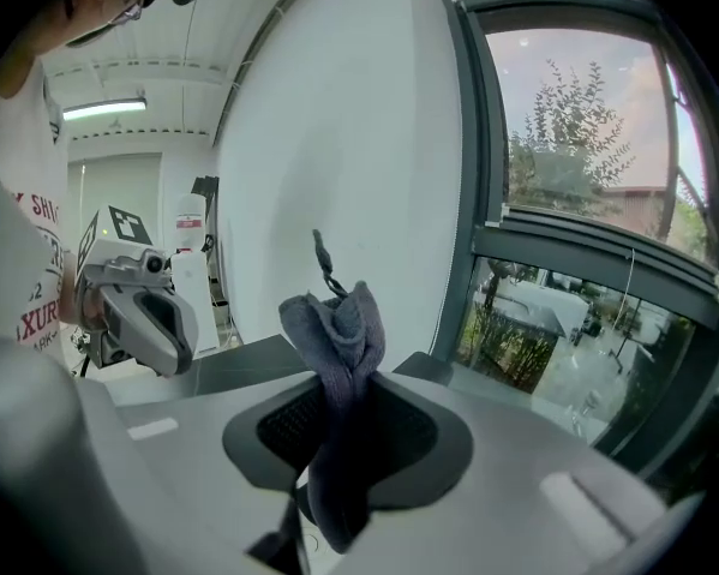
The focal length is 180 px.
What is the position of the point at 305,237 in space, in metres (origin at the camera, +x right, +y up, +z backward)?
(-0.125, 0.117, -0.399)

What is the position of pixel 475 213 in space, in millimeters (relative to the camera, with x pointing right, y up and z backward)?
(267, 168, -357)

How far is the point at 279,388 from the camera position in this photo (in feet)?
0.25

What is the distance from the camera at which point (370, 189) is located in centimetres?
25.3

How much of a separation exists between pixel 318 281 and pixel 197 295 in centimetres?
143.9

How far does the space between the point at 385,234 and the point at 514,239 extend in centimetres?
32.2

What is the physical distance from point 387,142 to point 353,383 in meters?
0.29

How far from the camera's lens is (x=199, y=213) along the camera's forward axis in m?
1.07

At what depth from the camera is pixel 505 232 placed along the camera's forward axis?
1.106 feet

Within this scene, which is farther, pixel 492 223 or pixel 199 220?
pixel 199 220

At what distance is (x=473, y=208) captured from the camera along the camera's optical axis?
34.7 centimetres

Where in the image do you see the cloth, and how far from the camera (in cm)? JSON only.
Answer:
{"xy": [335, 334], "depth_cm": 9.8}

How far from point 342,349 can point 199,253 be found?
162.1 centimetres

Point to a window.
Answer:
[573, 221]

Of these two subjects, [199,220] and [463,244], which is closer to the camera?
[463,244]

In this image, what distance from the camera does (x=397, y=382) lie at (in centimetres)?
9.2

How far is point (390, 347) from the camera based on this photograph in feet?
0.93

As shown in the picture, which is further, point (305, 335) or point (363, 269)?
point (363, 269)

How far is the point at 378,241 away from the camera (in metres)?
0.26
